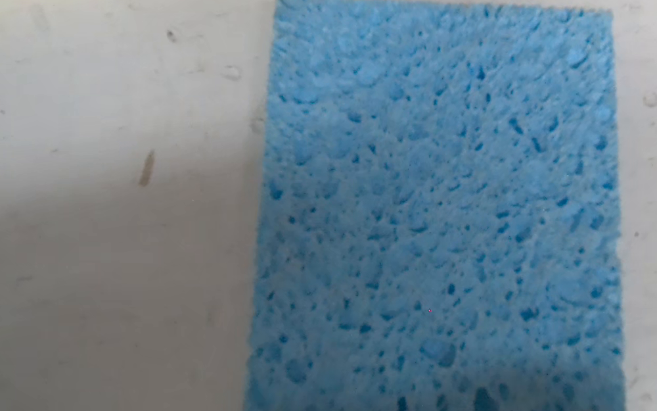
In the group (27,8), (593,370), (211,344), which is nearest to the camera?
(593,370)

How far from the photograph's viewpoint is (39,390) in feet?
0.392

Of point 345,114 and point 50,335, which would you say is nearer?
point 345,114

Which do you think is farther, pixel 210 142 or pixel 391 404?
pixel 210 142

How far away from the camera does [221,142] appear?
0.116m

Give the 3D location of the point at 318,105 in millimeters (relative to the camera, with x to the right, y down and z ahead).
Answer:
(-1, -20, 96)

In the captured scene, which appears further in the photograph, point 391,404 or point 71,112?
point 71,112

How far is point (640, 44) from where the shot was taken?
9.2 centimetres

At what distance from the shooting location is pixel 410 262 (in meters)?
0.087

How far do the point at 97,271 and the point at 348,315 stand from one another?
64 mm

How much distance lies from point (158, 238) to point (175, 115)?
0.028 metres

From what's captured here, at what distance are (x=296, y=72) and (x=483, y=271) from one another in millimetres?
55

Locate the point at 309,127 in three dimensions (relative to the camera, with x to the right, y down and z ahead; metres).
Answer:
(-0.003, -0.015, 0.096)

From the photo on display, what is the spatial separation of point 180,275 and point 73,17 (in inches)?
2.62

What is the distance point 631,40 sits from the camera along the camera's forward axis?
0.305ft

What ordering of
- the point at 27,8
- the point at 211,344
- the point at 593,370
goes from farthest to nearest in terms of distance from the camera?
the point at 27,8, the point at 211,344, the point at 593,370

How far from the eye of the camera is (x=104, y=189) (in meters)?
0.121

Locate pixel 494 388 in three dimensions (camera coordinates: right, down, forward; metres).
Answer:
(0.031, 0.032, 0.079)

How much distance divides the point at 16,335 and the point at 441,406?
0.327 ft

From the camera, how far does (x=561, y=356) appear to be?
0.077m

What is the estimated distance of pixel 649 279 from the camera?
3.42 inches

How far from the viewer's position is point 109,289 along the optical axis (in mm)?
118

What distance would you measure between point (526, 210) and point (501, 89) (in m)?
0.024
